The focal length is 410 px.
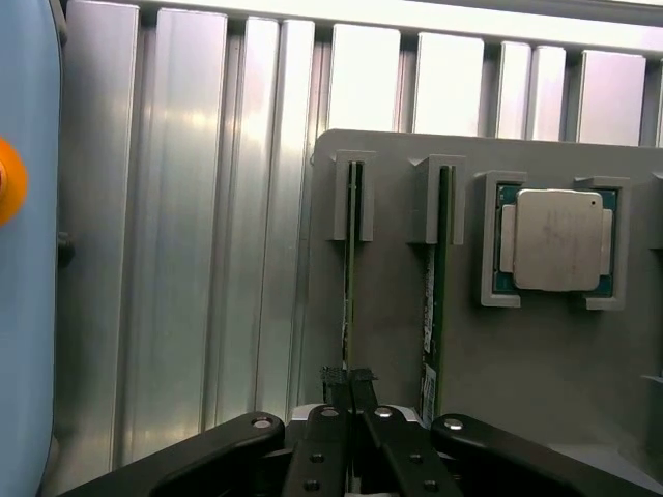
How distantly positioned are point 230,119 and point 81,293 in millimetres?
105

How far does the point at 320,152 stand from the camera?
18.3cm

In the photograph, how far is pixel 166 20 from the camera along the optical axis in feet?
0.60

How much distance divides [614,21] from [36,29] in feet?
0.82

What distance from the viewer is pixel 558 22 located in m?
0.19

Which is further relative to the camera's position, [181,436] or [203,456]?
[181,436]

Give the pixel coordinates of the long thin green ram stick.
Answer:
(352, 268)

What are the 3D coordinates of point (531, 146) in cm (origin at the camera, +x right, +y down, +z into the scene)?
(9.2, -4.9, 18.6)

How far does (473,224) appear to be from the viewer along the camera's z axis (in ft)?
0.60

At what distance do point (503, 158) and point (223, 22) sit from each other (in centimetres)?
14.3

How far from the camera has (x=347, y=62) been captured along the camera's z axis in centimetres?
18.7

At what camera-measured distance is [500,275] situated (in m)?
0.17

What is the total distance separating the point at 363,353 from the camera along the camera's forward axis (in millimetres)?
183

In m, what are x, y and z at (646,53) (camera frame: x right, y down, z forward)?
(0.152, -0.096, 0.195)

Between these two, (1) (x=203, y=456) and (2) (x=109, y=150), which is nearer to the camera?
(1) (x=203, y=456)

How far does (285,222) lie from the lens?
189 mm

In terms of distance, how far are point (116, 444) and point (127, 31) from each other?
7.46 inches
